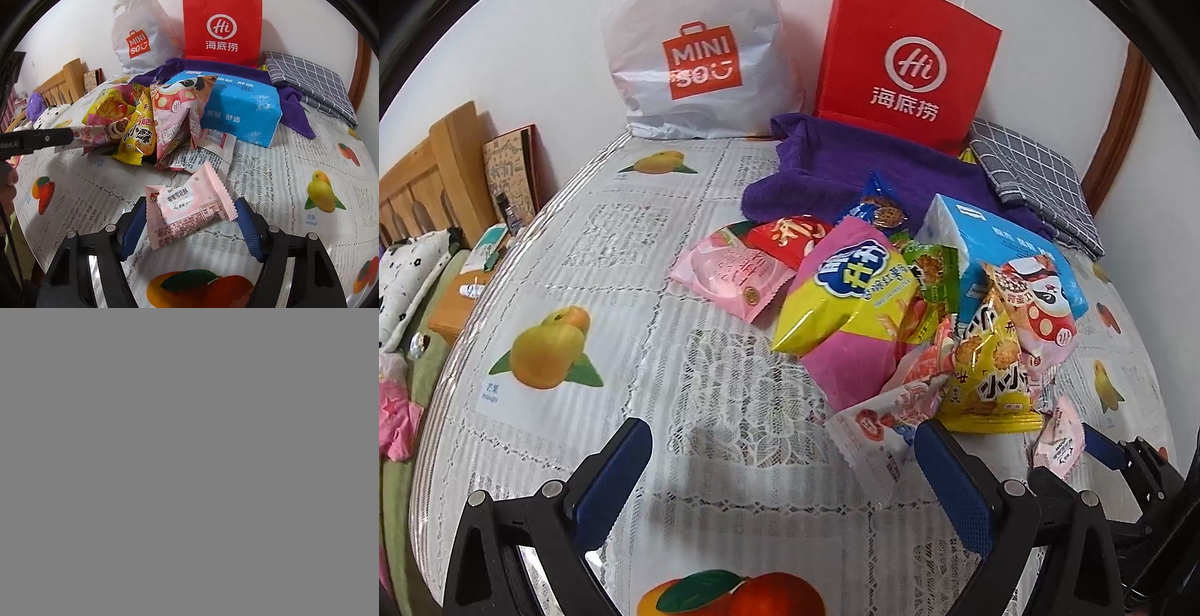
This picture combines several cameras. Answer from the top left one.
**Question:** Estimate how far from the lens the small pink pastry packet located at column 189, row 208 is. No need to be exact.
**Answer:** 108 millimeters

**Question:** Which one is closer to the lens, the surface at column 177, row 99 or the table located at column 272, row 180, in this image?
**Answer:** the surface at column 177, row 99

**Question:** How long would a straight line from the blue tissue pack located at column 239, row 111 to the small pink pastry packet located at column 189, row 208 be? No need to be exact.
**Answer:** 118 millimeters

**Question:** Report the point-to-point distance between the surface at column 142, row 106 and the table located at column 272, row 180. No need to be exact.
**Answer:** 161 millimeters

